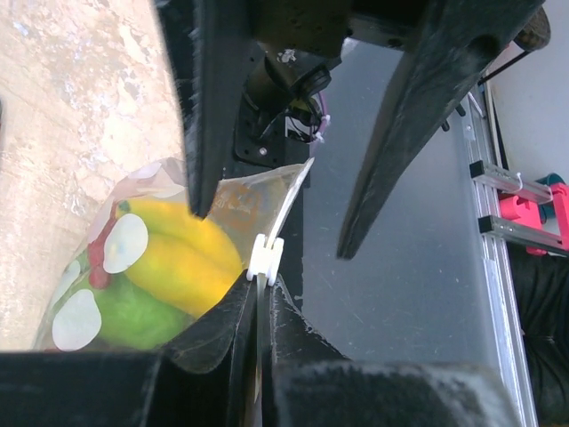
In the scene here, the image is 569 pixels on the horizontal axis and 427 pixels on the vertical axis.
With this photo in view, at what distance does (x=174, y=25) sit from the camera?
108 millimetres

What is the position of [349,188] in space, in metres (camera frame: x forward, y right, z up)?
(0.553, 0.093, 0.036)

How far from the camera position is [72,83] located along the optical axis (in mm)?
390

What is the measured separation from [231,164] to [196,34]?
0.358 metres

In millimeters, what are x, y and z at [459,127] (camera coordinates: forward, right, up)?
(767, 349, 171)

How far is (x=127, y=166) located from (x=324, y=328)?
29.1 centimetres

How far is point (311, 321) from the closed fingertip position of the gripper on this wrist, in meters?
0.328

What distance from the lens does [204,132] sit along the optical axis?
0.123m

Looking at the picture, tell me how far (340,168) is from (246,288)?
1.489 ft

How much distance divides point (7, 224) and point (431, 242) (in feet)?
1.842

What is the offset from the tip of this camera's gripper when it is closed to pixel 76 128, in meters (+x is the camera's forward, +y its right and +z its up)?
(0.232, -0.199, 0.110)

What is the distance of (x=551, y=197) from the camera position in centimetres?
85.0

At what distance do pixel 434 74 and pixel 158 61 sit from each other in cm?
42.4

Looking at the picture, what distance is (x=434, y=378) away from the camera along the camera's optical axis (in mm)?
32

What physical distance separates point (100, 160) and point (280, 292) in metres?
0.332

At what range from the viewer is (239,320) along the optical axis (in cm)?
9.4

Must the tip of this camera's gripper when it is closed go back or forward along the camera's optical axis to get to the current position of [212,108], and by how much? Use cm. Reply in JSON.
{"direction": "back", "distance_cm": 2.6}

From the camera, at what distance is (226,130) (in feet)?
0.453

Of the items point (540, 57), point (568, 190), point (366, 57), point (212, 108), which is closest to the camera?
point (212, 108)

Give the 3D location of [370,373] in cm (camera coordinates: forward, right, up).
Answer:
(3.3, 0.7, -1.4)

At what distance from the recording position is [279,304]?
0.345 feet

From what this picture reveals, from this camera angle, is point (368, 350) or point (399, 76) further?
point (368, 350)

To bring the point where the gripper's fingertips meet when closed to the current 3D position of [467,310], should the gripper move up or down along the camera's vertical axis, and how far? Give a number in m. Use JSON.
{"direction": "down", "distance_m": 0.132}

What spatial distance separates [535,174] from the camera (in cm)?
219.0

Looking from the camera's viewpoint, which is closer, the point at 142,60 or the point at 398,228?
the point at 142,60

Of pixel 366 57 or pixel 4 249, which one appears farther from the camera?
pixel 366 57

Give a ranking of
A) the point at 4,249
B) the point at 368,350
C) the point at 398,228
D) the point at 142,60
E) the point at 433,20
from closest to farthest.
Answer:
1. the point at 433,20
2. the point at 4,249
3. the point at 142,60
4. the point at 368,350
5. the point at 398,228
